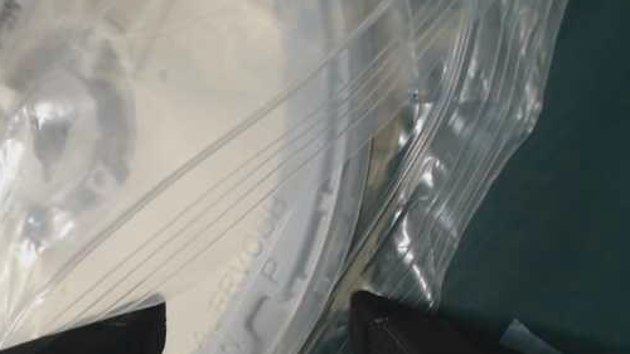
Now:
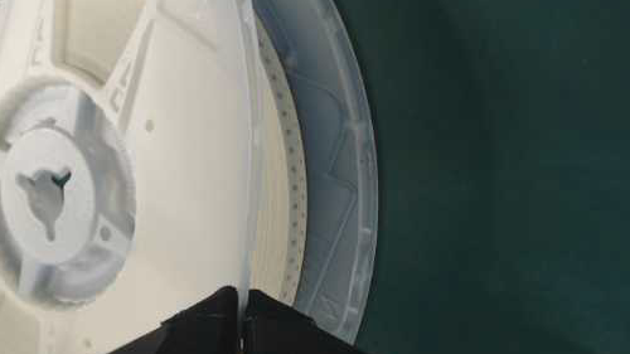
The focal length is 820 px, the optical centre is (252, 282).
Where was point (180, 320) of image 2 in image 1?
on the gripper
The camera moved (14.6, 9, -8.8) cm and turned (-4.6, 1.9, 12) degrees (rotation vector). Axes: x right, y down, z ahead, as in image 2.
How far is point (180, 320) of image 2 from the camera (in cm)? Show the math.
Match in image 1: it moves with the camera, so can't triangulate
Depth ≈ 13.1 cm
